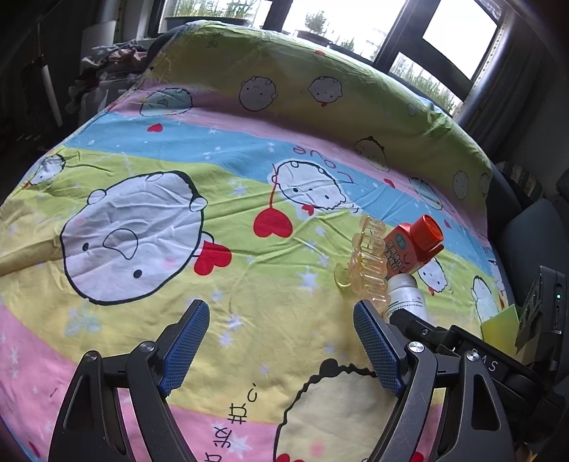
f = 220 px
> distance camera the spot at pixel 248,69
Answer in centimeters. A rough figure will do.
34 centimeters from the camera.
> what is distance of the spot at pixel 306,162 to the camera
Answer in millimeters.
About 311 millimeters.
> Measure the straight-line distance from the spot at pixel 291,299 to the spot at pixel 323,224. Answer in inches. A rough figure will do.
approx 4 inches
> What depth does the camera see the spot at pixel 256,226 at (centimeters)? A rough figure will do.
Somewhere near 22 centimeters.
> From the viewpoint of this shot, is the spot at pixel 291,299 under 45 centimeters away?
Yes
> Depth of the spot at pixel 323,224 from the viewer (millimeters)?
The spot at pixel 323,224 sits about 242 millimeters away.
